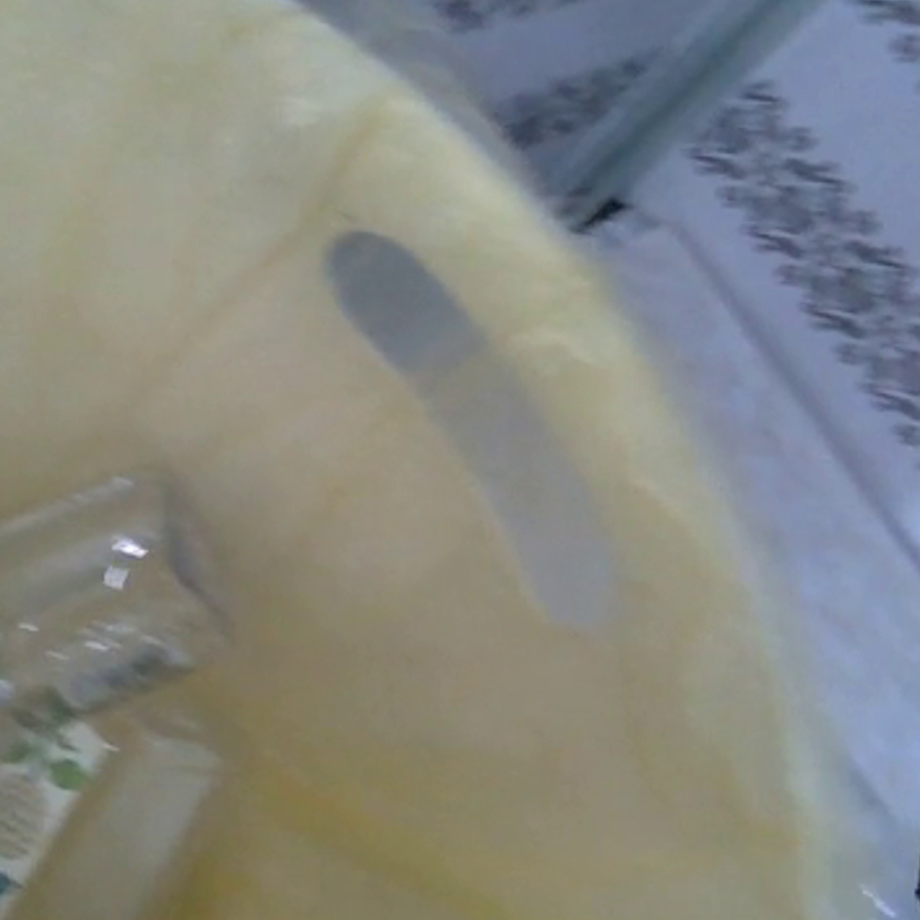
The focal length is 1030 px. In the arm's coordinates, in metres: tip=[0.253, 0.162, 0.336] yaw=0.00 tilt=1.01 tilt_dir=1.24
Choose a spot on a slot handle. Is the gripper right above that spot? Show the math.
Slot handle: at (465, 423)
Where the gripper would land: (17, 914)
Error right in the image ~ 0.046 m
Error up in the image ~ 0.085 m
Image right, in the arm's axes = (cos(yaw), sin(yaw)) = (cos(0.00), sin(0.00)) = (1.000, 0.000)
Image up, in the arm's axes = (-sin(yaw), cos(yaw)) = (0.000, 1.000)
Move = error right * image right + error up * image up = 0.046 * (1.000, 0.000) + 0.085 * (0.000, 1.000) = (0.046, 0.085) m
Target = tip + move = (0.253, 0.162) + (0.046, 0.085) = (0.299, 0.247) m
Length of the move = sqrt(0.046**2 + 0.085**2) = 0.097 m
Lined up (within 0.02 m)? 0.097 >= 0.02, so no
